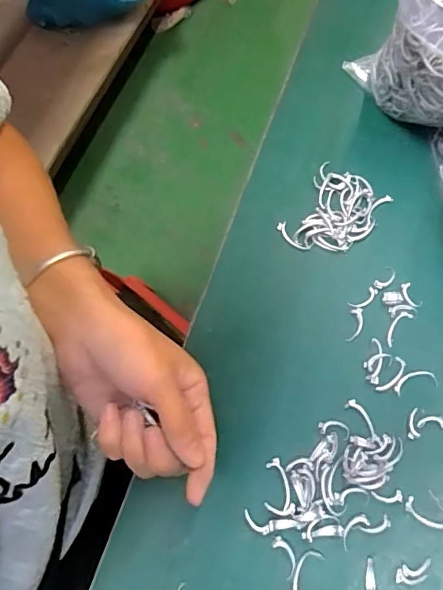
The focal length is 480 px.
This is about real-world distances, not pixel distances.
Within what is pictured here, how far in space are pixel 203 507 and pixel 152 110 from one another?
3.840 ft

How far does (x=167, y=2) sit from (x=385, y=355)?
1.367 meters

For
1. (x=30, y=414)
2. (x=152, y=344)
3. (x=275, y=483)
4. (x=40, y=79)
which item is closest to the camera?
(x=30, y=414)

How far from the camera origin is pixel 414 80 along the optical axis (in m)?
0.311

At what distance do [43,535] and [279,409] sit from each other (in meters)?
0.160

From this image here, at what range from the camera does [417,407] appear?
332 millimetres

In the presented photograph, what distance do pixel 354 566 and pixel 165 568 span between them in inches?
4.62

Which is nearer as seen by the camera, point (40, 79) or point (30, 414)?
point (30, 414)

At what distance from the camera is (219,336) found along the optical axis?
368 mm

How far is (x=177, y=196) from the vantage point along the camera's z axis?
120.5 centimetres

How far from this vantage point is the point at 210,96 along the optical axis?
4.106 feet

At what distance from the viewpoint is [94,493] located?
0.442 m

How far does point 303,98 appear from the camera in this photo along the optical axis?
0.418 m

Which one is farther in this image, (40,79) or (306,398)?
(40,79)

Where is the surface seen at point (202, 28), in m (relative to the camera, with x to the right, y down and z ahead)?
(-0.057, -0.782, 1.313)

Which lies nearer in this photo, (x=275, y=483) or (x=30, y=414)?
(x=30, y=414)

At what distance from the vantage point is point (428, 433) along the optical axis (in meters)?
0.327

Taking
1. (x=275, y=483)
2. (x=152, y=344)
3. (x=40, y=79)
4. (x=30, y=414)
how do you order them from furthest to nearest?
(x=40, y=79) > (x=275, y=483) > (x=152, y=344) > (x=30, y=414)

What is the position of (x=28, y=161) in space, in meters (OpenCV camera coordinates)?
(-0.142, -0.103, 0.372)

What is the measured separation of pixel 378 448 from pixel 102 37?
113.9 centimetres

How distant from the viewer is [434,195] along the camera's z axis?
0.367 m

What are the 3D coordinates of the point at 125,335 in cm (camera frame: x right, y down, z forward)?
(-5.5, 2.2, 30.4)

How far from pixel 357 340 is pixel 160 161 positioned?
3.301ft
